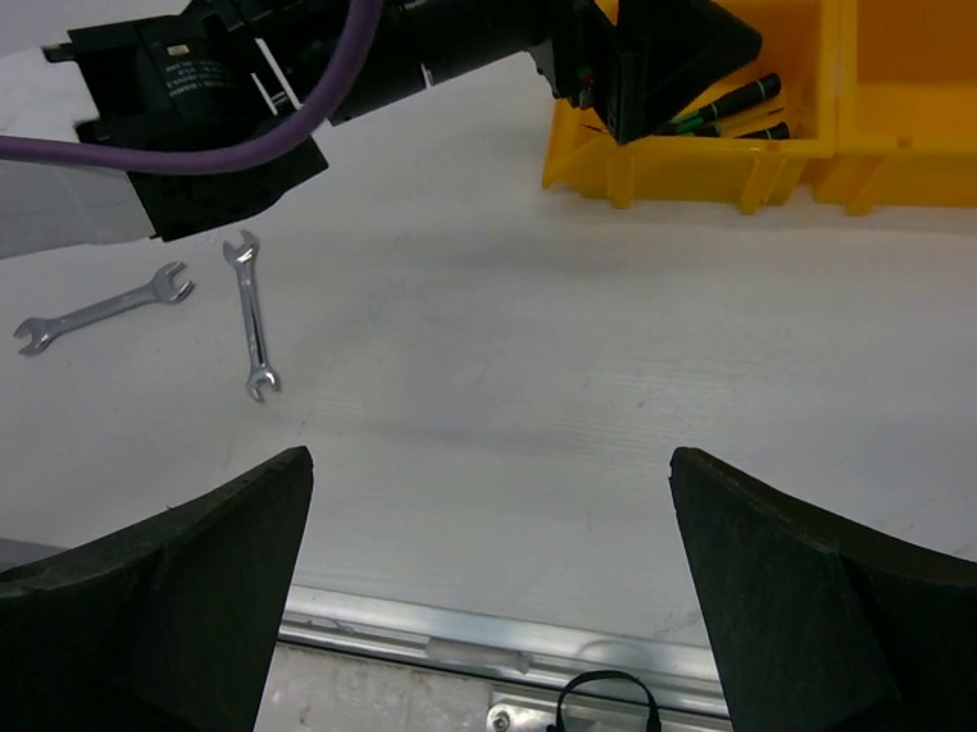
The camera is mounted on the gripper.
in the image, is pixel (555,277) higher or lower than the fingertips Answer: higher
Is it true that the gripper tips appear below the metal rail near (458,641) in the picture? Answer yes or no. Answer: no
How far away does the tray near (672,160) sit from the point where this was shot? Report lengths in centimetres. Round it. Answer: about 37 cm
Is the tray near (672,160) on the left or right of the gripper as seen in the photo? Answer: right
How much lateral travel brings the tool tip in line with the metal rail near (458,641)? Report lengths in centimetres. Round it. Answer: left: 2 cm
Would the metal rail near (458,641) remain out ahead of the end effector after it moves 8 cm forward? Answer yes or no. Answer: no
